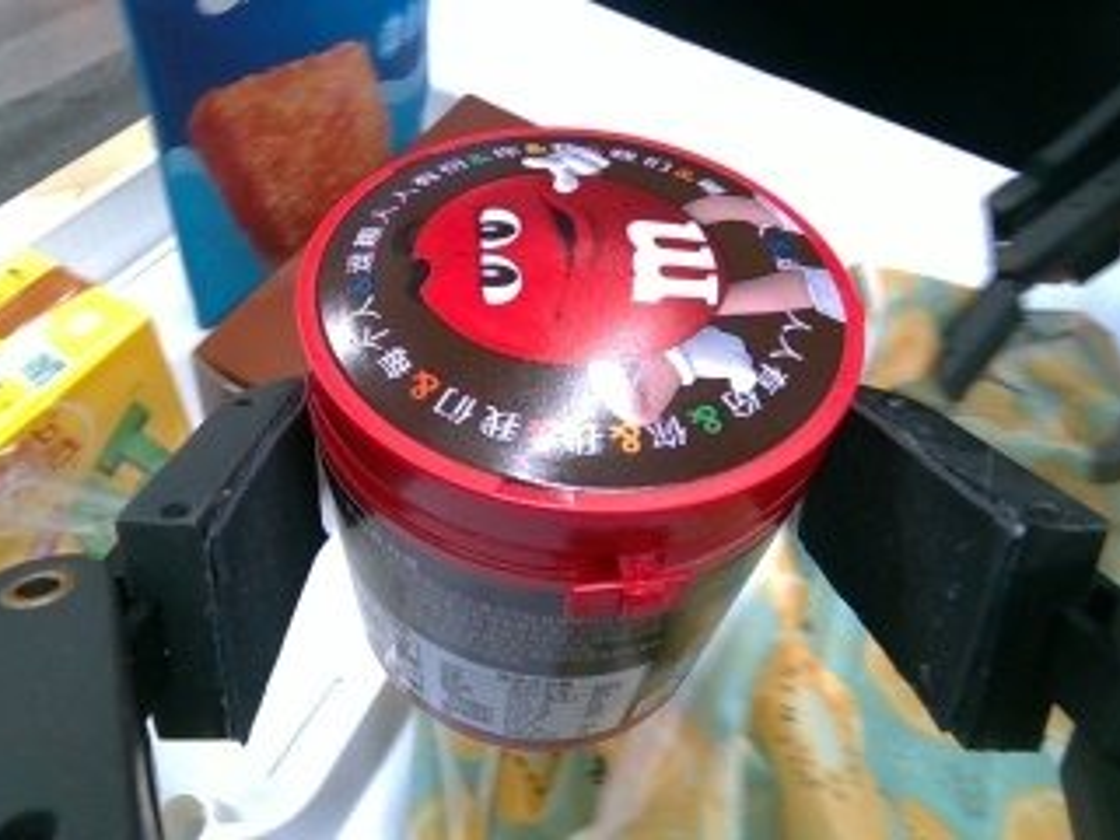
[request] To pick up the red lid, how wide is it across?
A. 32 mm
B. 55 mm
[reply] B
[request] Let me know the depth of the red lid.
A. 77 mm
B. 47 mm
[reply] A
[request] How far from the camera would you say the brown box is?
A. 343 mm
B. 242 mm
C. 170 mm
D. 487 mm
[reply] B
